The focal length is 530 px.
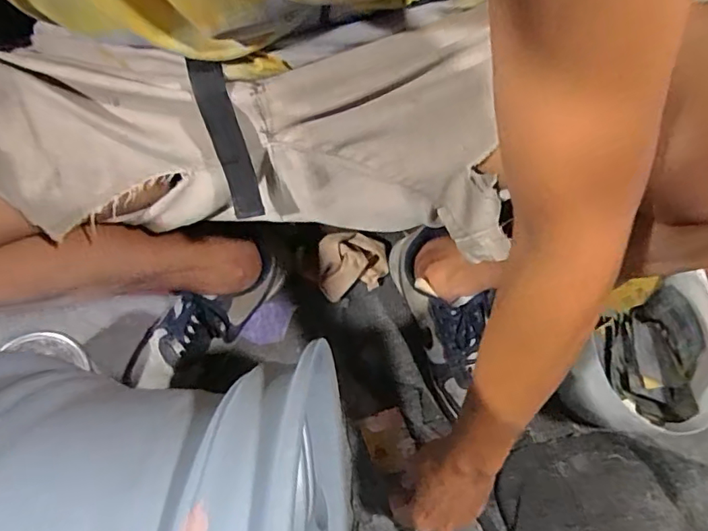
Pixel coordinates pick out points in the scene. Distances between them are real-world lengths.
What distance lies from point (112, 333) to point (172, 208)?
0.377 m

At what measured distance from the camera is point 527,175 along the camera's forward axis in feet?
0.864

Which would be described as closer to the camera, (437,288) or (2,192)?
(2,192)

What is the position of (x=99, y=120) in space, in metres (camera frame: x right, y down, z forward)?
(-0.189, -0.107, 0.389)

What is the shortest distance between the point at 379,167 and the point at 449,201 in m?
0.064

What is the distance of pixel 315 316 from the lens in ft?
2.211

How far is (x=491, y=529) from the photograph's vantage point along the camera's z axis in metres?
0.572

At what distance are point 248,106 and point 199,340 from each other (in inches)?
12.98

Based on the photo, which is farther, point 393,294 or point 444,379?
point 393,294

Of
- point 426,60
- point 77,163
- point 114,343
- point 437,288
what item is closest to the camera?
point 426,60

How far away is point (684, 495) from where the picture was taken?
1.878ft

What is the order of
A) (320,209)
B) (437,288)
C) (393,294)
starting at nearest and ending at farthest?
(320,209) < (437,288) < (393,294)

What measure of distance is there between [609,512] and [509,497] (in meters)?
0.109

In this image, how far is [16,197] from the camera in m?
0.372

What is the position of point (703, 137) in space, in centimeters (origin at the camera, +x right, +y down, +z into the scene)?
(18.2, -6.7, 27.5)

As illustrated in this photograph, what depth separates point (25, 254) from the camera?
0.411 m

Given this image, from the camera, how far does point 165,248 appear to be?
0.533 m

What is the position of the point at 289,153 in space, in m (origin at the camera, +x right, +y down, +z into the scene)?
(-0.051, -0.087, 0.410)

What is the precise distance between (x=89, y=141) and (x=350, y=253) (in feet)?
1.084

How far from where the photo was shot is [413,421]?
2.001 ft

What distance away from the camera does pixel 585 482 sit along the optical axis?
59.0 centimetres

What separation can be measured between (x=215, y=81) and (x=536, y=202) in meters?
0.231

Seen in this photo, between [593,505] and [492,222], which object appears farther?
[593,505]
